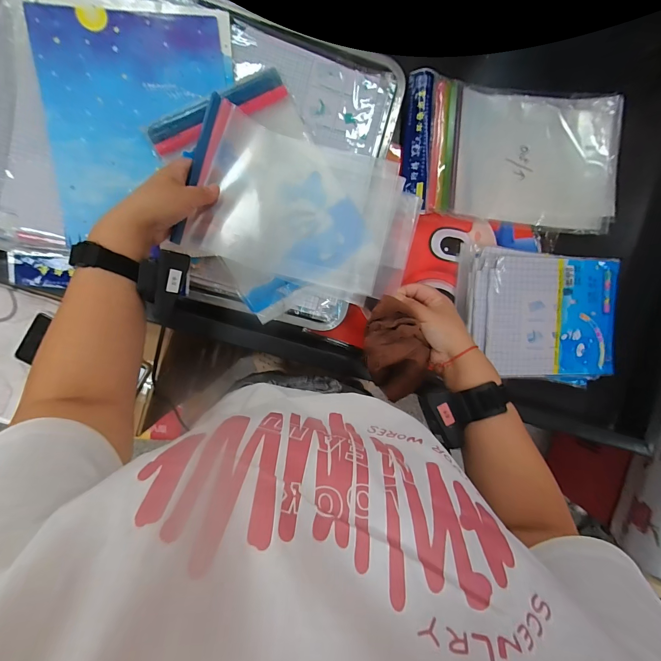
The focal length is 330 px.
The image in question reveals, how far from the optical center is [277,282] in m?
0.456

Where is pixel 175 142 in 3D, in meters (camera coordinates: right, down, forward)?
(-0.200, -0.243, 0.428)

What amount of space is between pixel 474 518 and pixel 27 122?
611mm

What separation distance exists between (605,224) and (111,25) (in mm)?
739

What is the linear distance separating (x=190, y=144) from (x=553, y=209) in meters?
0.547

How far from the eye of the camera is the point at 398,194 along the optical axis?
483 mm

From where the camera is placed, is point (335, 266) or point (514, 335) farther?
point (514, 335)

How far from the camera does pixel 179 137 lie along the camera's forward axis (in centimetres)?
42.9

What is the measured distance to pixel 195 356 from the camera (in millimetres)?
686

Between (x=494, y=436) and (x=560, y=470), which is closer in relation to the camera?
(x=494, y=436)

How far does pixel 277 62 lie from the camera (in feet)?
1.469

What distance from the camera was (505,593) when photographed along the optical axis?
16.6cm

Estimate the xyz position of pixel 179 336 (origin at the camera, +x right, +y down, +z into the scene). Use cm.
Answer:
(-29.5, 1.2, 64.8)

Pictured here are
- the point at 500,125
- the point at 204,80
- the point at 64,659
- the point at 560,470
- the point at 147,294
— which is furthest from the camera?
the point at 560,470

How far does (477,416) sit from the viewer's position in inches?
14.78

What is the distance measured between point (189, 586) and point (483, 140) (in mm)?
630

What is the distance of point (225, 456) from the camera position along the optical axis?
0.193m

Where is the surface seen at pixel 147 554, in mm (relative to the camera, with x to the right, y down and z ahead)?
(-80, 98, 145)

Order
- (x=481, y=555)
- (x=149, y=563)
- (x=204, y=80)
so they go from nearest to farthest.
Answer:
(x=149, y=563), (x=481, y=555), (x=204, y=80)

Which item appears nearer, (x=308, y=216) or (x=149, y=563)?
(x=149, y=563)

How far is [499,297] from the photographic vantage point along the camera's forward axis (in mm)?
507

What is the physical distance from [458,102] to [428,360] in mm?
391

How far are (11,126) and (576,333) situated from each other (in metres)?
0.818
